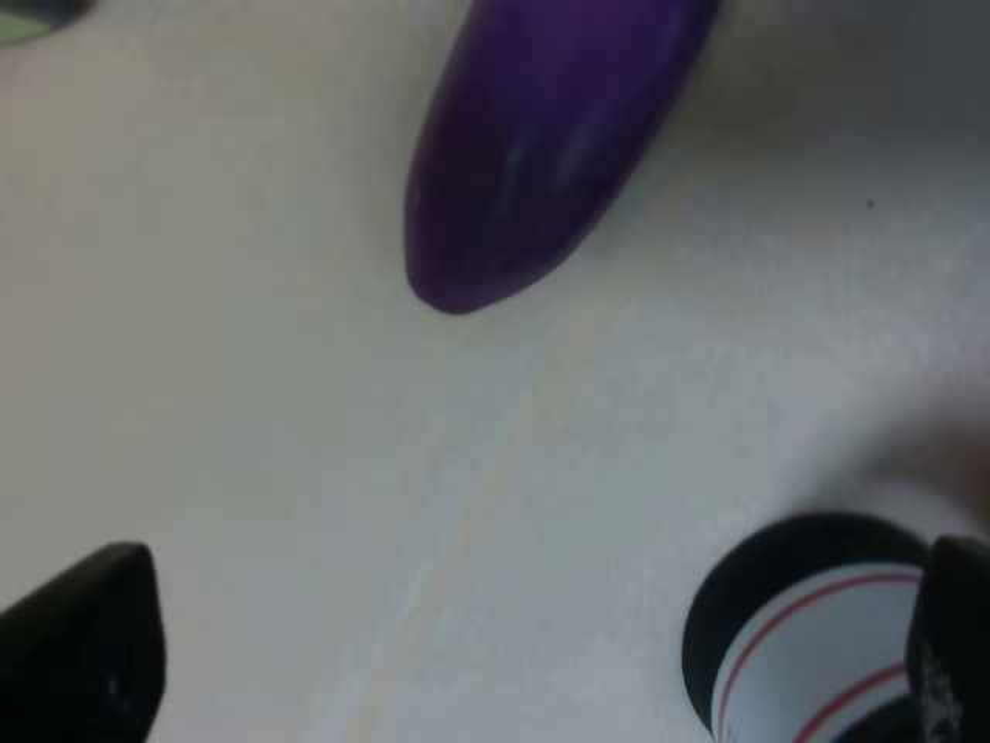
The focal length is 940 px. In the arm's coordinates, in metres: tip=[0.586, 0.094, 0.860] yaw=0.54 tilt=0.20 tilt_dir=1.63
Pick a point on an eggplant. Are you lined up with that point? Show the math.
Eggplant: at (542, 140)
Going straight down, the gripper lands at: (466, 381)
Offset right in the picture ≈ 0.017 m
Offset up in the picture ≈ 0.061 m
Picture right, in the arm's axes = (cos(yaw), sin(yaw)) = (cos(0.54), sin(0.54)) = (0.858, 0.514)
Picture up, in the arm's axes = (-sin(yaw), cos(yaw)) = (-0.514, 0.858)
Move = offset right · picture right + offset up · picture up = 0.017 · (0.858, 0.514) + 0.061 · (-0.514, 0.858) = (-0.017, 0.061) m
New position = tip + move = (0.586, 0.094) + (-0.017, 0.061) = (0.569, 0.155) m
Distance to move = √((-0.017)² + 0.061²) = 0.063 m
Lined up (within 0.02 m)? 0.063 ≥ 0.02, so no
